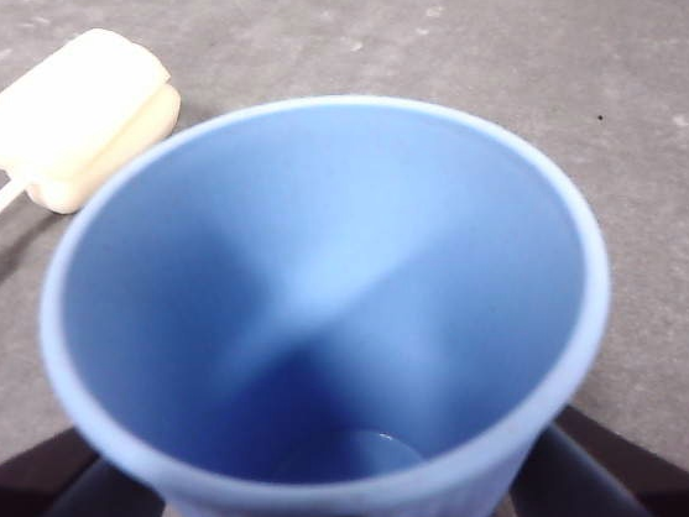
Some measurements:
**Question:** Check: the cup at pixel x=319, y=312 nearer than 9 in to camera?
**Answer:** Yep

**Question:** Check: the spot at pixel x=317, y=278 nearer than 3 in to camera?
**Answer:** Nope

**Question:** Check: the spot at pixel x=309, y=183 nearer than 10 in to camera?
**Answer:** Yep

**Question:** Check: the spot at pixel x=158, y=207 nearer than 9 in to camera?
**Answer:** Yep

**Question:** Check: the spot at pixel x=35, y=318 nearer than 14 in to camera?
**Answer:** Yep

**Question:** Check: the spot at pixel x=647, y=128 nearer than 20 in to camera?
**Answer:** Yep

